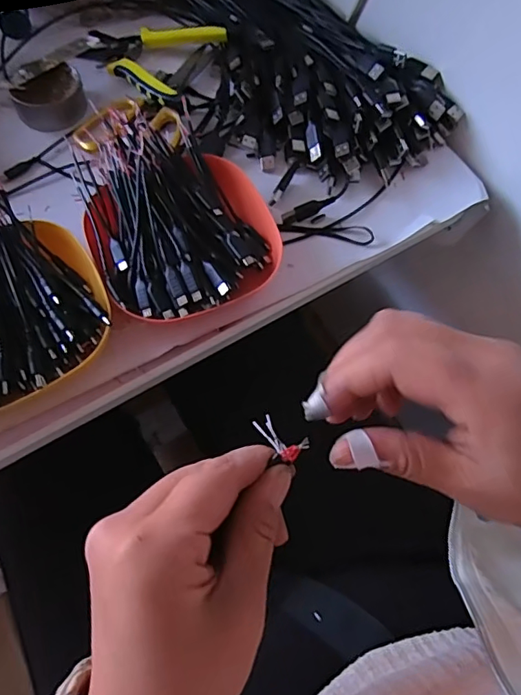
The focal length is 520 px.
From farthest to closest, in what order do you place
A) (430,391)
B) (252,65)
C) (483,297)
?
(483,297)
(252,65)
(430,391)

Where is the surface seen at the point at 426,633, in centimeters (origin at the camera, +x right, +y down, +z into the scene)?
(9.9, 17.1, 30.9)

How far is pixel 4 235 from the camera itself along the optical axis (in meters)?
0.38

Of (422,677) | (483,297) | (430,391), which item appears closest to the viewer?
(430,391)

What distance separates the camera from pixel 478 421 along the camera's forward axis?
18.9cm

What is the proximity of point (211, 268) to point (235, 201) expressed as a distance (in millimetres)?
76

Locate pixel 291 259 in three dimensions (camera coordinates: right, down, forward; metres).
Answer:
(0.025, -0.072, 0.422)

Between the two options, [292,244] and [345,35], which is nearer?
[292,244]

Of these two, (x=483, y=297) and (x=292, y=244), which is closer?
(x=292, y=244)

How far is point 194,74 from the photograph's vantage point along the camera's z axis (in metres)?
0.52

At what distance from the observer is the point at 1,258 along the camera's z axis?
36.3 centimetres

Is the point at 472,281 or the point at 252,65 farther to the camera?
the point at 472,281

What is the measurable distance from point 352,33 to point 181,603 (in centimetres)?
53.0

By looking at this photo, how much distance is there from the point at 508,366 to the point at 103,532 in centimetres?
16.2

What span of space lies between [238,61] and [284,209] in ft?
0.53

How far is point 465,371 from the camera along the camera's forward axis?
0.19m

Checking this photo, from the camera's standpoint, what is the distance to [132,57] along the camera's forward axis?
1.692 ft

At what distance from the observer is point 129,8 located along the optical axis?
53.7 cm

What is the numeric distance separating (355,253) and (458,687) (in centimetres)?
30.0

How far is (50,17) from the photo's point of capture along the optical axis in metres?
0.53

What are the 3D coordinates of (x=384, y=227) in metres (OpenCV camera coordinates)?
(0.105, -0.102, 0.438)

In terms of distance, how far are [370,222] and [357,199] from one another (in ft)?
0.08

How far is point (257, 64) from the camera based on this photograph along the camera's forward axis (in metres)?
0.48
